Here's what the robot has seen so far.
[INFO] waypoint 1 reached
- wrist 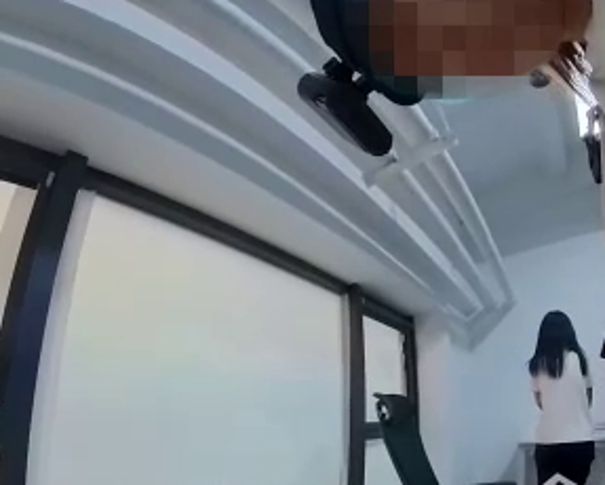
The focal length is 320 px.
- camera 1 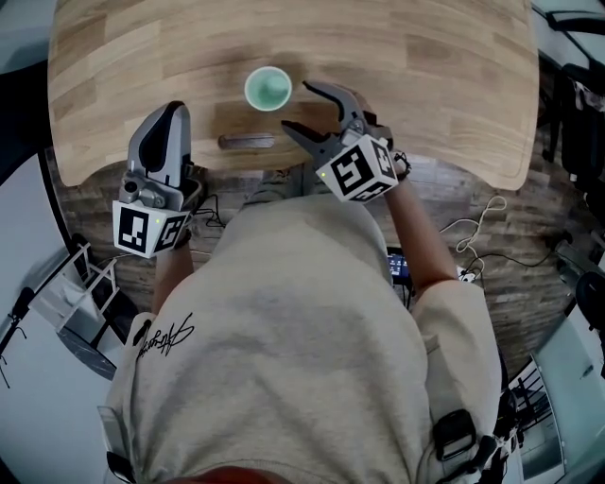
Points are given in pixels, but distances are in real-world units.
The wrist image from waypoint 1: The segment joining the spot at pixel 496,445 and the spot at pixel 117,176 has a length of 3.45 meters.
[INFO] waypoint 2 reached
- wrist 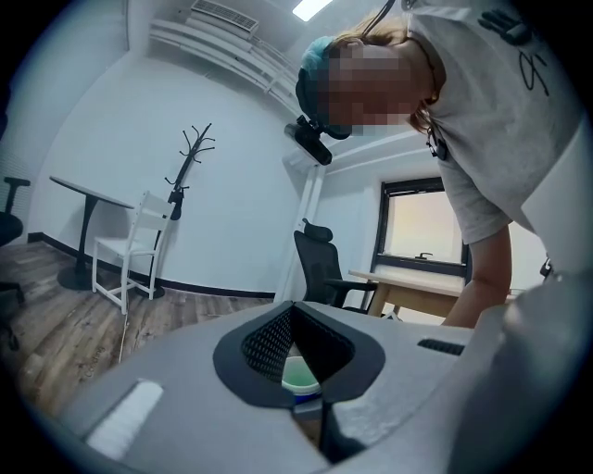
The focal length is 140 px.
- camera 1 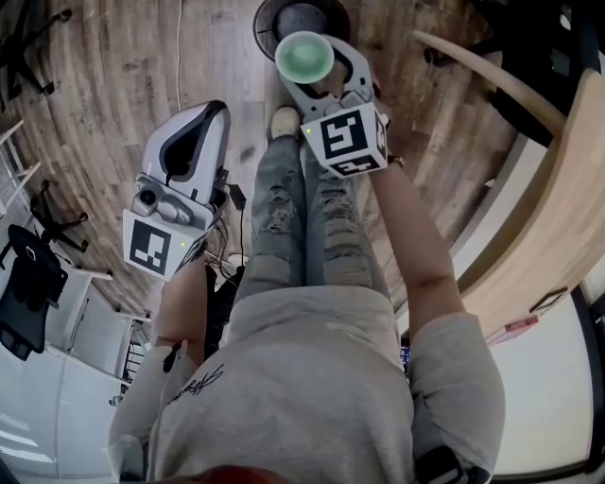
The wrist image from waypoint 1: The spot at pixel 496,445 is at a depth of 2.42 meters.
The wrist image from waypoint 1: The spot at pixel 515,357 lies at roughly 2.73 meters from the camera.
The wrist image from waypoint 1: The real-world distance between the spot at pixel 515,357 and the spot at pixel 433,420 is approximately 1.18 meters.
